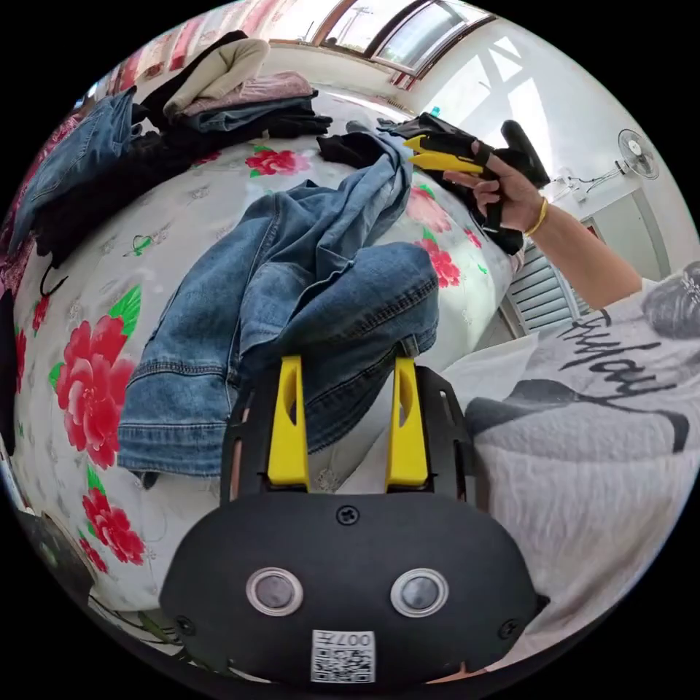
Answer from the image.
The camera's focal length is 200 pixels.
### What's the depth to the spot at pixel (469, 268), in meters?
roughly 0.449 meters

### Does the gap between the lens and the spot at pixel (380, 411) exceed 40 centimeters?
no

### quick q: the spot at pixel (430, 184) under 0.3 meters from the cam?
no

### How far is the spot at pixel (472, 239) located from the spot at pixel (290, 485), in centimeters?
roughly 71.7 centimeters

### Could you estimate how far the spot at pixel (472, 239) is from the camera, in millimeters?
roughly 508 millimeters

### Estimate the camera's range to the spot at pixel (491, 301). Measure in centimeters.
roughly 45.9 centimeters

